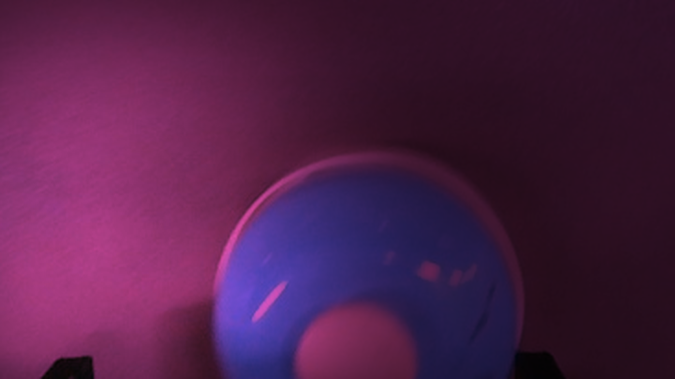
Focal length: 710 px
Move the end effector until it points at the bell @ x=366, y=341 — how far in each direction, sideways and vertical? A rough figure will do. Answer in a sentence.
Lining up the fingers on the bell @ x=366, y=341 means moving them 0.01 m right and 0.02 m up.
